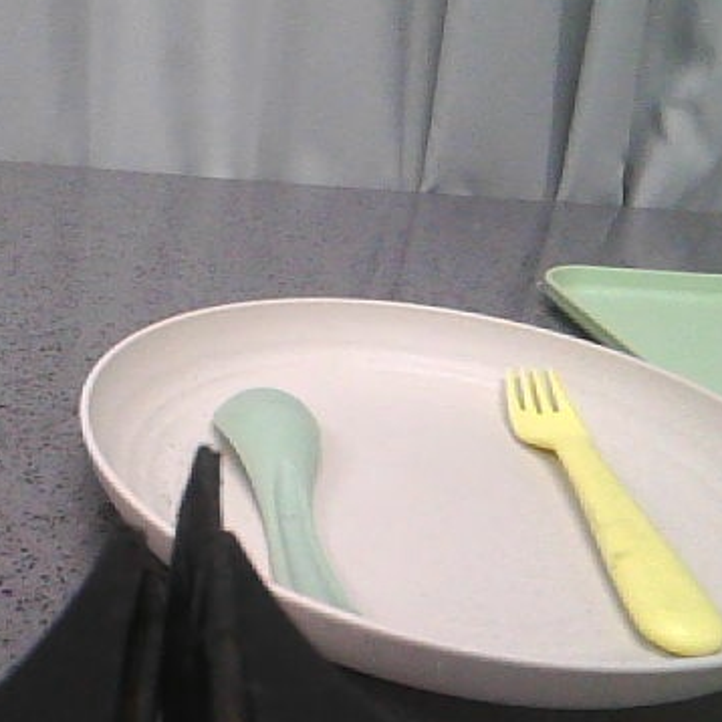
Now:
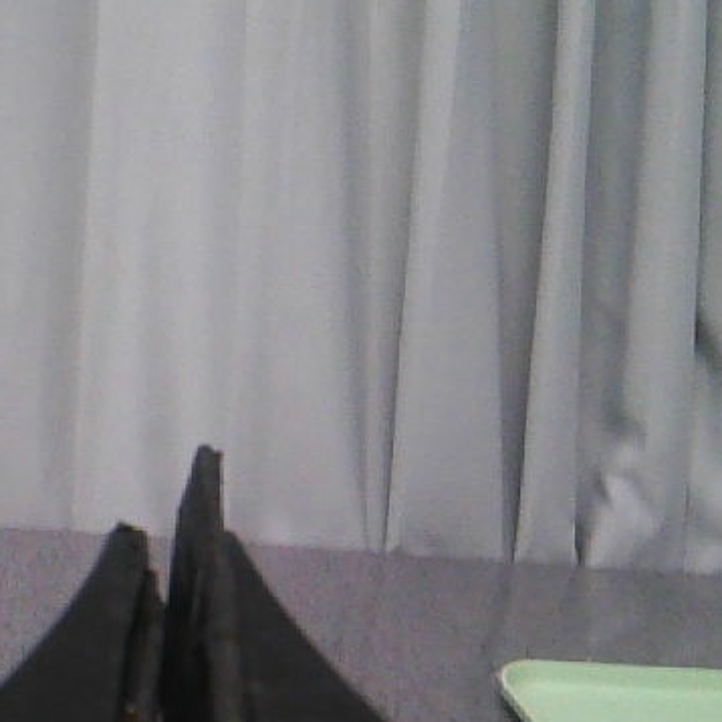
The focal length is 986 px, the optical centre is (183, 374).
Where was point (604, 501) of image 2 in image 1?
[659, 135]
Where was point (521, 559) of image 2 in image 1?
[564, 198]
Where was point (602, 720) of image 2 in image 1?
[649, 316]
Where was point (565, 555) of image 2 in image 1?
[611, 194]
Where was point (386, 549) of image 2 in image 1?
[422, 188]
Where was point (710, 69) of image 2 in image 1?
out of view
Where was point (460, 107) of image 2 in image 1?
out of view
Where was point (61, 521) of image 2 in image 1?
[77, 154]
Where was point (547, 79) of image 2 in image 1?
out of view
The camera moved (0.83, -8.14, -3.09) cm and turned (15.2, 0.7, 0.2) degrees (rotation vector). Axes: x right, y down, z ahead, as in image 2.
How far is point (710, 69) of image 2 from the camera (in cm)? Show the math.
Same point in image 1: out of view, so can't triangulate
Depth ≈ 79.6 cm
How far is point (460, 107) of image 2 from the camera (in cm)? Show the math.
Same point in image 1: out of view, so can't triangulate
Depth ≈ 76.4 cm
